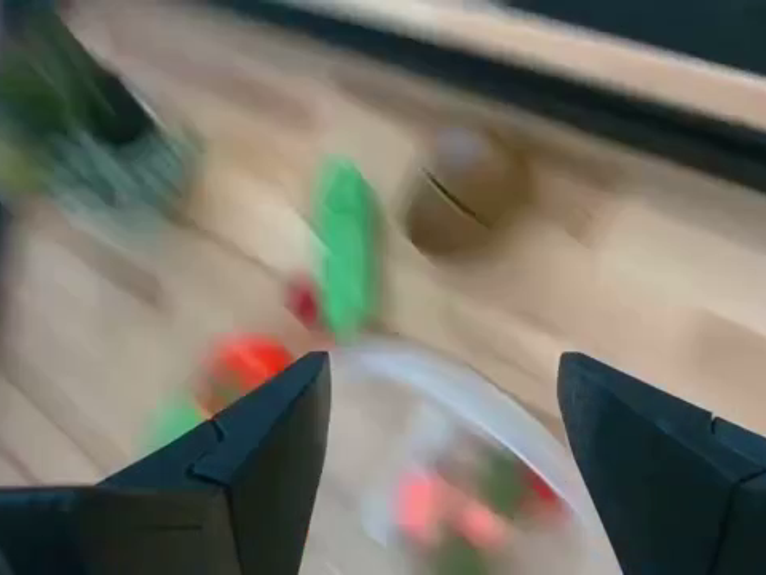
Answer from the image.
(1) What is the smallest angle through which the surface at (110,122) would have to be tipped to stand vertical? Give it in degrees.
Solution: 4°.
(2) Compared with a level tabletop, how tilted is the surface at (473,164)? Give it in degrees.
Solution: 14°.
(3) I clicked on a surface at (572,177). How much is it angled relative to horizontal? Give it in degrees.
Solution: 0°.
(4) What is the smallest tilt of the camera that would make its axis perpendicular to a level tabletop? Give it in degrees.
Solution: 29°.
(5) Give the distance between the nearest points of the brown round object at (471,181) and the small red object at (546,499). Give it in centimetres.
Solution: 9.9 cm.
